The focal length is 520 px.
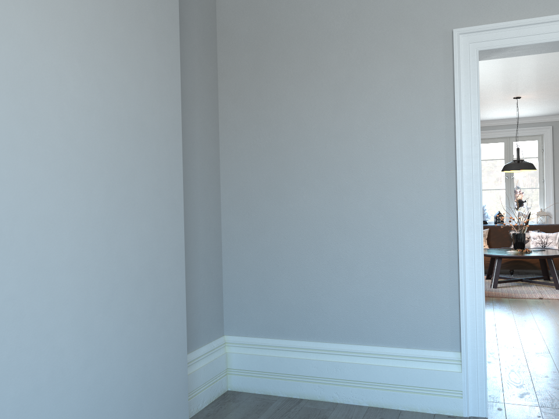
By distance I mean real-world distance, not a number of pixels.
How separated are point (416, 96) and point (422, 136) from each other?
240mm

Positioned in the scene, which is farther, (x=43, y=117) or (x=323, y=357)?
(x=323, y=357)

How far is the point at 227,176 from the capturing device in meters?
3.49

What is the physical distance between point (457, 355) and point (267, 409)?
1160 mm

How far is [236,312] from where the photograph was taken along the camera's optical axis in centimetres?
348

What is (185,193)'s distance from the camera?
310cm

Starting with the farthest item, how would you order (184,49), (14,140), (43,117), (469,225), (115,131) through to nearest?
(184,49)
(469,225)
(115,131)
(43,117)
(14,140)

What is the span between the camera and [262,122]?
11.1 ft

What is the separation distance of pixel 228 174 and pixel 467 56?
5.43ft

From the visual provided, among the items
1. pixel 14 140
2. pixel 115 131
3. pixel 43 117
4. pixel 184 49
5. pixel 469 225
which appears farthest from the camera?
pixel 184 49

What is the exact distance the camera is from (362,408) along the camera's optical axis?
10.1ft

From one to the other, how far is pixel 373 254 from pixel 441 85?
107 cm

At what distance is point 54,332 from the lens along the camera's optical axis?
5.83ft

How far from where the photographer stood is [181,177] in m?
2.54

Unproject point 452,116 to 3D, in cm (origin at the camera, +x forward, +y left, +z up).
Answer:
(295, -100, 54)

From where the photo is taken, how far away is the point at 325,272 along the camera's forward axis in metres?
3.24

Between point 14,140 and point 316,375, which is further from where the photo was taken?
point 316,375

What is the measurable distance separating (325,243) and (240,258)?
1.97 ft

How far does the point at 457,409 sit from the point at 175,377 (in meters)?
1.61

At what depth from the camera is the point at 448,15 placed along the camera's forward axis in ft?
9.70

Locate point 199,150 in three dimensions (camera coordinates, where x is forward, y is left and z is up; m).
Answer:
(3.26, 0.50, 0.37)

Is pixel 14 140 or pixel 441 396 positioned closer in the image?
pixel 14 140

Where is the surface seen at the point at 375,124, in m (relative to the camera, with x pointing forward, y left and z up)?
(3.12, -0.58, 0.52)
